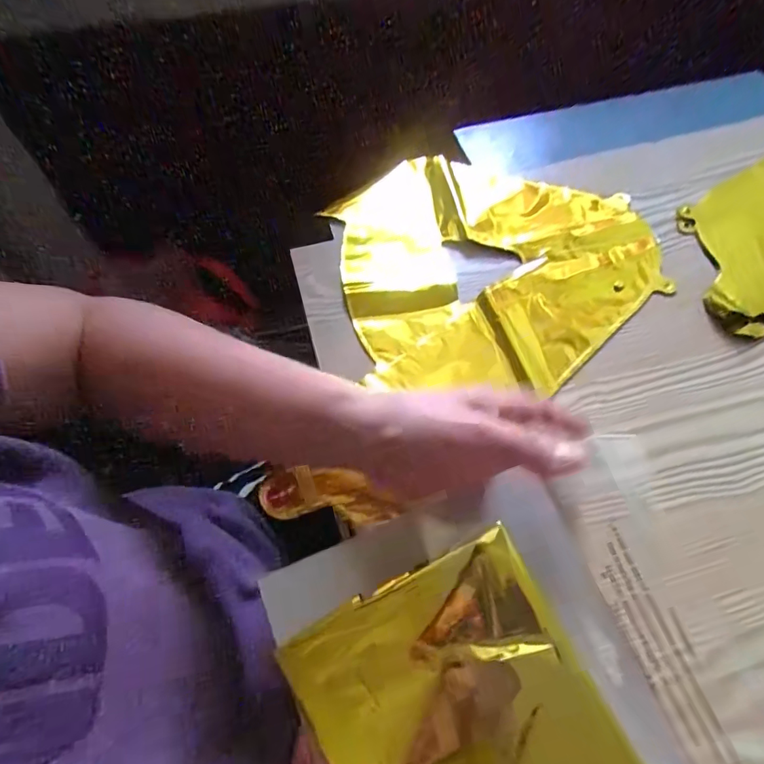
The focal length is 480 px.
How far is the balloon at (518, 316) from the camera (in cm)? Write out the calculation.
Endpoints: (339, 268), (674, 286)
Real size ≈ 30.1 cm
Size in pixels = sqrt((674 - 339)^2 + (286 - 268)^2) = 335 px
Distance from the camera = focal length * real size / size in pixels = 480 * 30.1 / 335 = 43.1 cm
